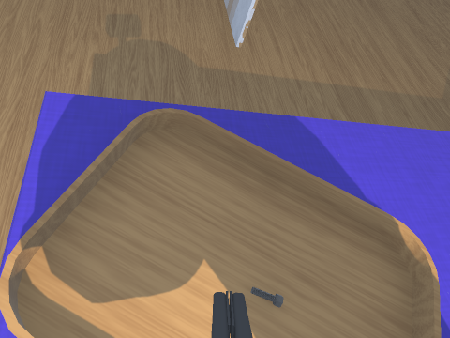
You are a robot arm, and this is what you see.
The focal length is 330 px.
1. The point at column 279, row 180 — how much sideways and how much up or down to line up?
Right by 0.05 m, up by 0.01 m
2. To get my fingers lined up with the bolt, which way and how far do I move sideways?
Right by 0.03 m
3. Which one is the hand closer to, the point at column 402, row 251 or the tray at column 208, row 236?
The tray
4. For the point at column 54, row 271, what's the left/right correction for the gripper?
Left by 0.11 m
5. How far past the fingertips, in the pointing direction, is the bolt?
0.06 m
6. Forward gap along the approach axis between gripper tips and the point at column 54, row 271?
0.05 m
